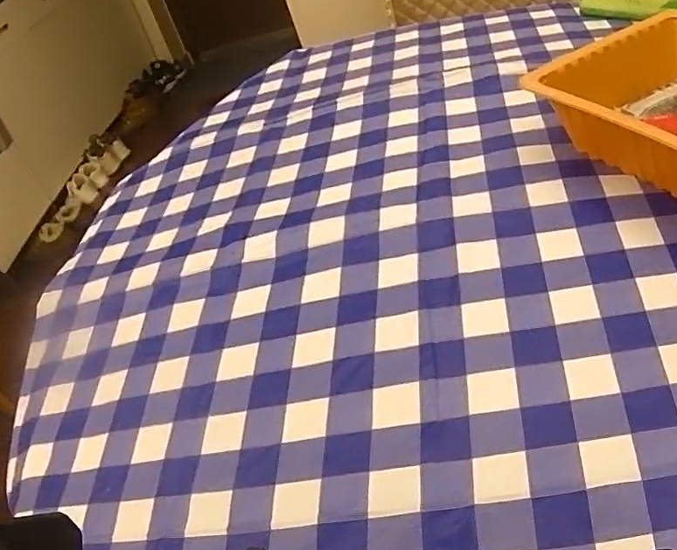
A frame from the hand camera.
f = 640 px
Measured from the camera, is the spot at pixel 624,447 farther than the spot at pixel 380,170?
no
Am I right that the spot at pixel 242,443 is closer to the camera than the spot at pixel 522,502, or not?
no
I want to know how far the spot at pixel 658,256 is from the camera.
Around 38.5 cm.
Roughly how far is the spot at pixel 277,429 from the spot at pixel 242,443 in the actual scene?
I'd say 2.3 cm.
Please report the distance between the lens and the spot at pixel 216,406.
The spot at pixel 216,406 sits about 41.1 cm away.
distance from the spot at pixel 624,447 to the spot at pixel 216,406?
I get 25.0 cm.
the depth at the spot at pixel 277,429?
I'd say 38.0 cm.
